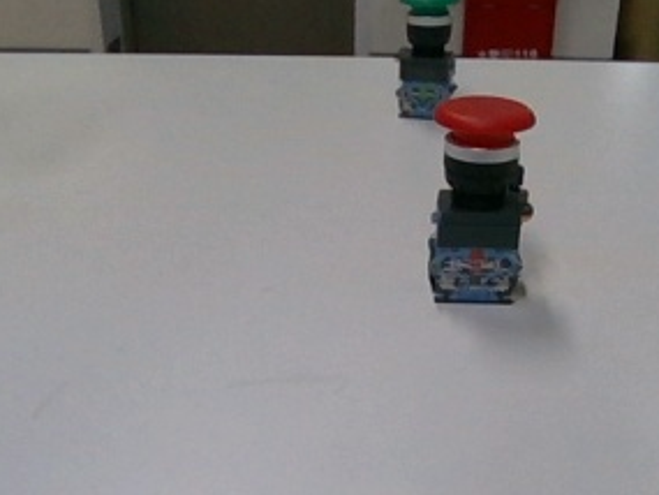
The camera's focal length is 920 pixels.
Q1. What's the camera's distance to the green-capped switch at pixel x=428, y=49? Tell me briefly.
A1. Depth: 615 mm.

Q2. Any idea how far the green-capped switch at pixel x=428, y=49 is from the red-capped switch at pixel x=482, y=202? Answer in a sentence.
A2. It comes to 281 mm.

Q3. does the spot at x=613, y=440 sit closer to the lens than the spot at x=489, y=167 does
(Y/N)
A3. Y.

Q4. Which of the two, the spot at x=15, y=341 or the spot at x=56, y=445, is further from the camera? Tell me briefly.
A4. the spot at x=15, y=341

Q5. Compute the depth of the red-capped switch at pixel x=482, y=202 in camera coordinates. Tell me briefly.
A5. Roughly 356 mm.

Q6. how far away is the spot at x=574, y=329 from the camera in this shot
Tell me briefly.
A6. 360 mm.

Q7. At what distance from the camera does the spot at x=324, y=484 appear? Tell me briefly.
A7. Around 272 mm.

